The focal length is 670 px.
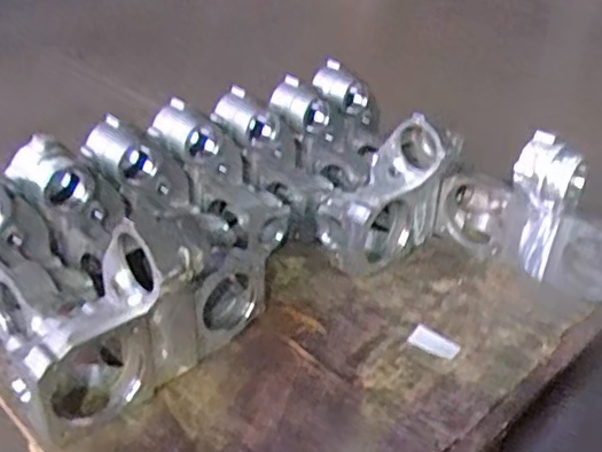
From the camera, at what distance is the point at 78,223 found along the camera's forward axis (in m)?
1.122

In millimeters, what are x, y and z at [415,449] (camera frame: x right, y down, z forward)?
(179, 348, 1038)

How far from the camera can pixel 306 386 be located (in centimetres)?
115.5

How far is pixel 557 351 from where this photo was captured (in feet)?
4.189

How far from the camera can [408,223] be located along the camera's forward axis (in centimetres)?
149.5

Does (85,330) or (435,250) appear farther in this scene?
(435,250)

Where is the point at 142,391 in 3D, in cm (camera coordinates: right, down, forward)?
(-25.1, 26.3, 105.7)

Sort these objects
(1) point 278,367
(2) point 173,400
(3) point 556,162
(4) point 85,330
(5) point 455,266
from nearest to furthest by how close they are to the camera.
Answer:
(4) point 85,330, (2) point 173,400, (1) point 278,367, (3) point 556,162, (5) point 455,266

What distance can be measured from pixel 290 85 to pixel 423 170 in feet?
1.214

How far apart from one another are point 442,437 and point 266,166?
28.61 inches

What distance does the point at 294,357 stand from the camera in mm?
1213

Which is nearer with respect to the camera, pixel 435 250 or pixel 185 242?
pixel 185 242

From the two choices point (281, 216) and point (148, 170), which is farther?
point (281, 216)

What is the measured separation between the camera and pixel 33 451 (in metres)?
1.030

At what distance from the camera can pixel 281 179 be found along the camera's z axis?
155.9 centimetres

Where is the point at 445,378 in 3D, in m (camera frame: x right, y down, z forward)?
(0.258, 0.271, 1.188)

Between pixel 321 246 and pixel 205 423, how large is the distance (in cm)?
54.9

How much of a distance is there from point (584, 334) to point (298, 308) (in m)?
0.575

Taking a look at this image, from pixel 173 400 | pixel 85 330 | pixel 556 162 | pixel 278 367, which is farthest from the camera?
pixel 556 162

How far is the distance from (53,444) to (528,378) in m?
0.801

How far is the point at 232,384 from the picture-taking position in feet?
3.733

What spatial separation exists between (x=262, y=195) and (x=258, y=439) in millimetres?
566

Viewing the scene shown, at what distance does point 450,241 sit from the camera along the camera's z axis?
5.077 ft
